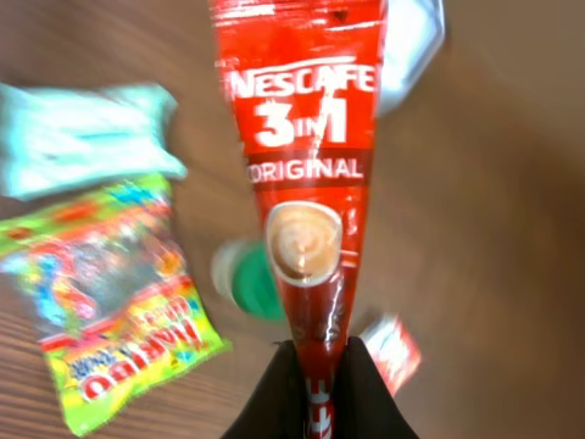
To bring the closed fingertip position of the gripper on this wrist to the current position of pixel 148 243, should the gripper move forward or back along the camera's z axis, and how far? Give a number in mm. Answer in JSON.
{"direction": "forward", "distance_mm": 249}

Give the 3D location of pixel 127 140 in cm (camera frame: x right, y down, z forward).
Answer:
(-13.5, -6.5, 33.8)

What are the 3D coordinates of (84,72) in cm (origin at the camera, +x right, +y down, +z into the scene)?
(-17.9, -12.7, 35.5)

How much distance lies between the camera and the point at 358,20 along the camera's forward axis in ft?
0.250

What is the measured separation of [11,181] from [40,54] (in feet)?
0.369

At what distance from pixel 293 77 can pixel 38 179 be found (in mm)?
308

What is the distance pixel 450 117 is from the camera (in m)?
0.544

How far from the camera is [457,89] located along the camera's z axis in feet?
1.813

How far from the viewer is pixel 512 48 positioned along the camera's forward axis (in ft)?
1.672

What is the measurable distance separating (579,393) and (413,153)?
547 millimetres

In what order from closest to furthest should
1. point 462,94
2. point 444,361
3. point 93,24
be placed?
point 93,24 < point 444,361 < point 462,94

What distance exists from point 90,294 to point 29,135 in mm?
127

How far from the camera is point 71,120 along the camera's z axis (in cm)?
32.1

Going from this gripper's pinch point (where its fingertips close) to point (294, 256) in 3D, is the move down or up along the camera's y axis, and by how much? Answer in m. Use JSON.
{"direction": "up", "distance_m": 0.026}

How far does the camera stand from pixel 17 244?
1.019ft

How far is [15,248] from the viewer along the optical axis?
1.015ft

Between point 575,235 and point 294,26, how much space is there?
0.788 meters

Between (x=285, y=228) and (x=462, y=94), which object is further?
(x=462, y=94)

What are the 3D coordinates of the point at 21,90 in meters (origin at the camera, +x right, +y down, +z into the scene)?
(-0.201, -0.096, 0.309)

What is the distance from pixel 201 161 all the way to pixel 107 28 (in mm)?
140

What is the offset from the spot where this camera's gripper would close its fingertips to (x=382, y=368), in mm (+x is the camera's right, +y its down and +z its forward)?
(97, 139, 354)

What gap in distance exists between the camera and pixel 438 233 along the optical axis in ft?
1.717

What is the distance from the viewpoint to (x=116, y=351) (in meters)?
0.326

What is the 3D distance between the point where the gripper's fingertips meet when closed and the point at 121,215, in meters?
0.286

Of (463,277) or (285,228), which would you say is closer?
(285,228)

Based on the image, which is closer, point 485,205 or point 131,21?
point 131,21

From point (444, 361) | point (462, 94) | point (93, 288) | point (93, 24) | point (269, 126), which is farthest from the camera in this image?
point (462, 94)
